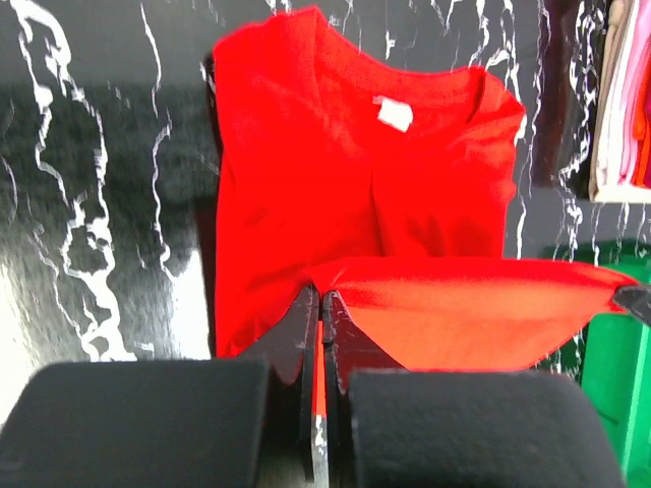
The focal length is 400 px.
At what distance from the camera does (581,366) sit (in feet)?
1.564

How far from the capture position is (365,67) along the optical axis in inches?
10.61

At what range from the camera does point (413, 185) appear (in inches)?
11.43

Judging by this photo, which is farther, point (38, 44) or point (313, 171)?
point (313, 171)

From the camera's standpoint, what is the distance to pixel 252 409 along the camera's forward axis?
1.38 inches

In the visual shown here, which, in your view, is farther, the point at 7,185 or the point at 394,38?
the point at 394,38

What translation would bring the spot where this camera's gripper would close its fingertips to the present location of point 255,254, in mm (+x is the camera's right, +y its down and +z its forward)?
(-42, -15, 98)

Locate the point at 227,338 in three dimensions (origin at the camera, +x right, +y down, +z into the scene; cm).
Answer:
(-6.3, 5.7, 24.9)

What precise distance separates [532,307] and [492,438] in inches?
9.30

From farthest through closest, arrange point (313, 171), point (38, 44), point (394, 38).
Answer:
1. point (394, 38)
2. point (313, 171)
3. point (38, 44)

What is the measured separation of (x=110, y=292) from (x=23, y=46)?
12.7cm

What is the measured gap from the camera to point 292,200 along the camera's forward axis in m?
0.254

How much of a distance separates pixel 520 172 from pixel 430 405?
0.385 meters

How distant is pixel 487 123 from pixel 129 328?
295 millimetres

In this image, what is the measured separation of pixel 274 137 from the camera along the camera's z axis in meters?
0.244

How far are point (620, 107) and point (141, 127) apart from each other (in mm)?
433

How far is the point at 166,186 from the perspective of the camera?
225 mm

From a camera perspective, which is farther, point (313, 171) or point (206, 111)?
point (313, 171)

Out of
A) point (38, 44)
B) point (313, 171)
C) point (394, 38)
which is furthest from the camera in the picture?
point (394, 38)

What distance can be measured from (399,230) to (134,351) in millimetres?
189

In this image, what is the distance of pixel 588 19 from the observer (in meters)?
0.382

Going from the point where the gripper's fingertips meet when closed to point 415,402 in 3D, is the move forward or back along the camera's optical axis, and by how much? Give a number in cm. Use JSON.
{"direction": "back", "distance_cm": 11.7}

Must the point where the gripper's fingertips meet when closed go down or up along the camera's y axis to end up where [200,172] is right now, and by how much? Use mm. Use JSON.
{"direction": "up", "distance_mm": 64}

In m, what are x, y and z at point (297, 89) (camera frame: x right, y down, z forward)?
(-0.018, -0.098, 0.246)

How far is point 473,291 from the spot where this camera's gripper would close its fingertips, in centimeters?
9.8

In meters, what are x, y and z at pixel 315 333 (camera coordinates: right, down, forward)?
(-0.003, 0.022, 0.100)

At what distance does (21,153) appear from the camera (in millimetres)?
191
